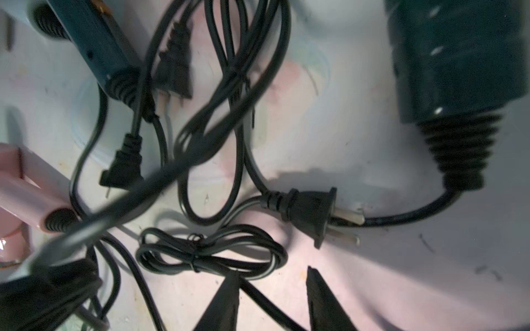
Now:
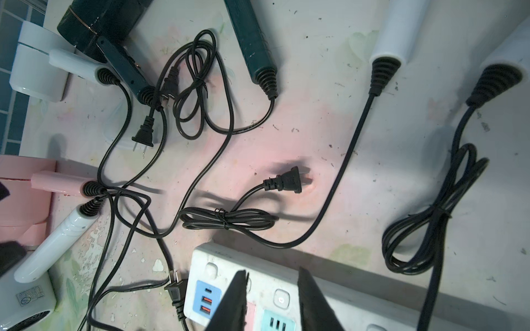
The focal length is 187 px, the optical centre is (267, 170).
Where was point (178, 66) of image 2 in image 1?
[189, 19]
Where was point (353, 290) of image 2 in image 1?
out of view
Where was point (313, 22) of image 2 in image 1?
out of view
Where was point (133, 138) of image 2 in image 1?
[106, 176]
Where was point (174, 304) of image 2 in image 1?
out of view
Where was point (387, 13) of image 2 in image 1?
out of view
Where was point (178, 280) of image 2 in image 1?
out of view
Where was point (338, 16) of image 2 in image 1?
out of view
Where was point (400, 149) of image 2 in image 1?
out of view
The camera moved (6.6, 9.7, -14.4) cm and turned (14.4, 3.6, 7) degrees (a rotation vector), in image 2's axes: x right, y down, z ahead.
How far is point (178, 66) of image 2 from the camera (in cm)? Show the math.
Match in image 1: (189, 19)
Lens distortion: small, but non-square pixels can throw off triangulation
Depth ≈ 29.1 cm
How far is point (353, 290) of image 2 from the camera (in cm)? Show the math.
Match in image 1: out of view, so can't triangulate
Depth ≈ 18.5 cm
